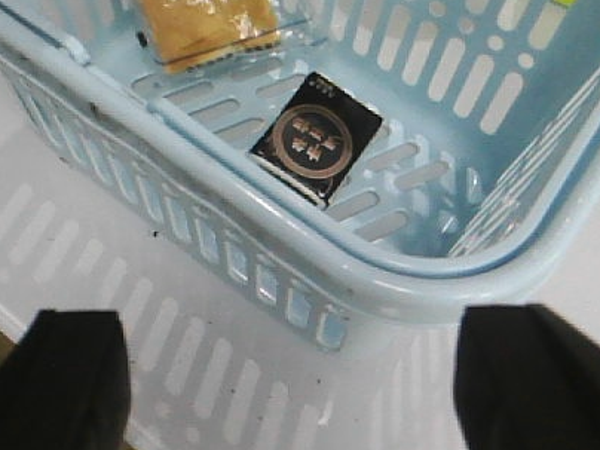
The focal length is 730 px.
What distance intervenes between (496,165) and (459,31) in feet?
0.291

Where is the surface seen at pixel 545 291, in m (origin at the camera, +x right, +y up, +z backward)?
(0.143, -0.038, -0.439)

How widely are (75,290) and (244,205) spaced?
0.683 feet

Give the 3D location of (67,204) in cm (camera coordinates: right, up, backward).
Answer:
(-13.9, 1.2, -43.3)

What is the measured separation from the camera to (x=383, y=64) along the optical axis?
18.19 inches

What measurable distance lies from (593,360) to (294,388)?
313 mm

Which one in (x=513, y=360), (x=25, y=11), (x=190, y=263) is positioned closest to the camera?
(x=513, y=360)

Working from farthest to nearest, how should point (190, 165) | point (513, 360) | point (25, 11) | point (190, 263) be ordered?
point (190, 263)
point (25, 11)
point (190, 165)
point (513, 360)

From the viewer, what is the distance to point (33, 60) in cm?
25.9

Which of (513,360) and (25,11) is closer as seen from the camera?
(513,360)

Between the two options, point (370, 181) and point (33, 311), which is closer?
point (33, 311)

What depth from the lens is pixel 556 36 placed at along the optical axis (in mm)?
370

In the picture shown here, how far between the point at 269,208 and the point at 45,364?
0.142 meters

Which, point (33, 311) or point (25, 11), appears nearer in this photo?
point (25, 11)

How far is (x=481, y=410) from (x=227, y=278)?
308 millimetres

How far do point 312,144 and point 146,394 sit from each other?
16.6 centimetres

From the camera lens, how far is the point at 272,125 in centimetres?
43.1

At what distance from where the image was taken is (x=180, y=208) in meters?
0.373

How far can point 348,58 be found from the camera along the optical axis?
47.6 centimetres

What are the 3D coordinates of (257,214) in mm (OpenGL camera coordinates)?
(-14, 3, -237)

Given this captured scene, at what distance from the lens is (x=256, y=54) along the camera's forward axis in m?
0.451

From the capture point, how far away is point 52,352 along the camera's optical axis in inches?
3.97

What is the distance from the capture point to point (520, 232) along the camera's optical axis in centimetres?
24.1
